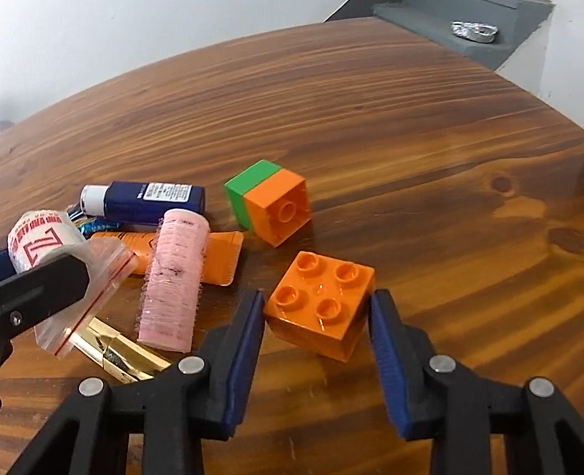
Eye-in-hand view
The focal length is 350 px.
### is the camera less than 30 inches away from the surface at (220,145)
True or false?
True.

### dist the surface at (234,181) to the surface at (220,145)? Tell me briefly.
About 4.4 inches apart.

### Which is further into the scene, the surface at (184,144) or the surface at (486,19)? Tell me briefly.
My answer is the surface at (486,19).

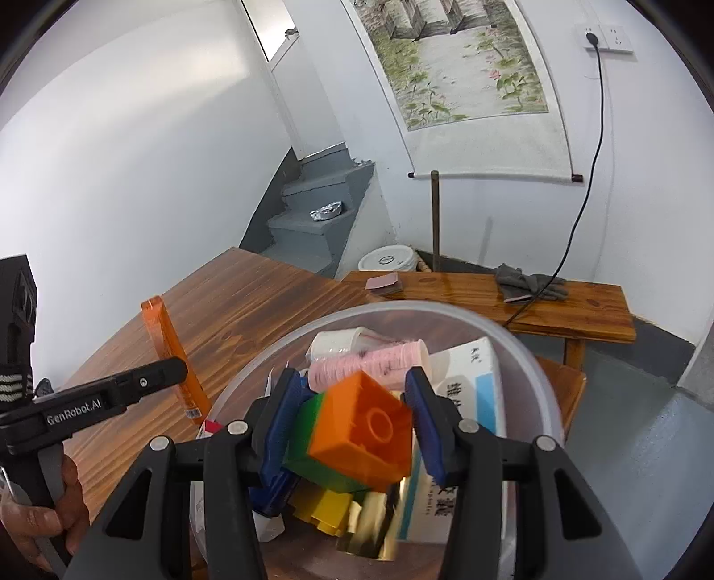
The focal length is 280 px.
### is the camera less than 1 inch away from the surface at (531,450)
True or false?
False.

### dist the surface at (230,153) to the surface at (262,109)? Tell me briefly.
About 17.6 inches apart.

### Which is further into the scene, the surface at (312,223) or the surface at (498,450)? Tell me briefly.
My answer is the surface at (312,223).

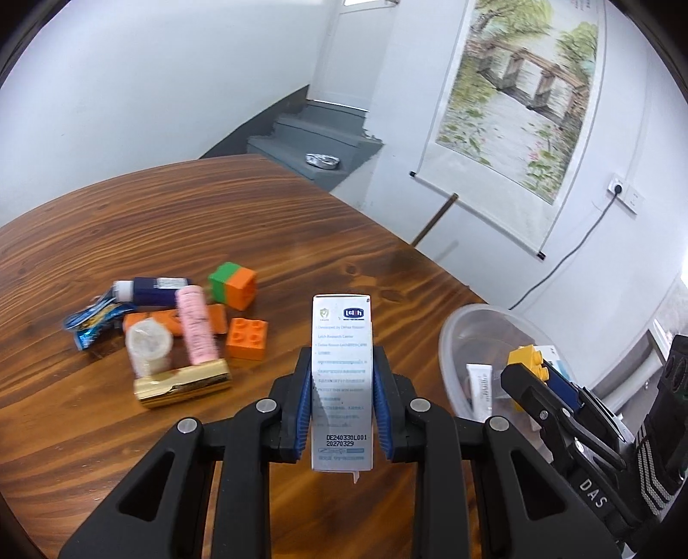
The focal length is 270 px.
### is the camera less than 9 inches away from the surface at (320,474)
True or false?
True.

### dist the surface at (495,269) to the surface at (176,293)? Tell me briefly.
About 48.7 inches apart.

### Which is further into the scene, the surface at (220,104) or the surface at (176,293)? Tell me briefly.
My answer is the surface at (220,104).

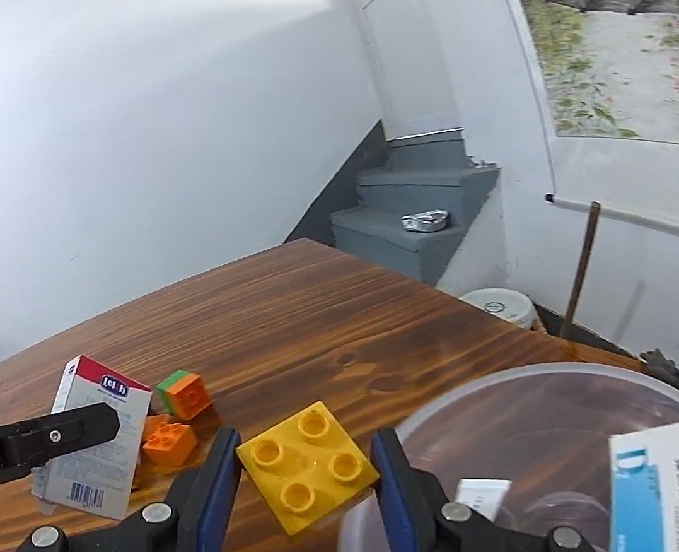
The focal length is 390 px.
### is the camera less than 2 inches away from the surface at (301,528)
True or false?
False.

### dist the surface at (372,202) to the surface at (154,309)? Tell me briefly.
About 60.9 inches apart.

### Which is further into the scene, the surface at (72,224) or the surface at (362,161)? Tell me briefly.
My answer is the surface at (362,161).

